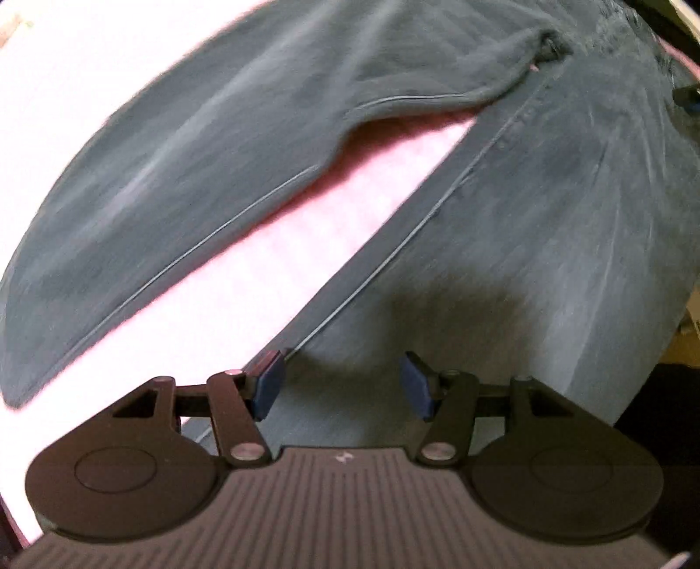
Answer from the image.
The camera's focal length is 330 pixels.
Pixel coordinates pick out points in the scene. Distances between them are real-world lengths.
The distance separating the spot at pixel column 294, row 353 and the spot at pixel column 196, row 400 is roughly 79 millimeters.
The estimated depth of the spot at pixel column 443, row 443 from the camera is 64 millimeters.
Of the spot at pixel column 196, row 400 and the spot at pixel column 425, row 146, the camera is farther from the spot at pixel column 425, row 146.
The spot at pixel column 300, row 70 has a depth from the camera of 184 millimeters.
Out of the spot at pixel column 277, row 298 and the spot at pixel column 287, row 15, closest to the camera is the spot at pixel column 277, row 298.
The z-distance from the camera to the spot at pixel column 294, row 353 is 164 millimeters.
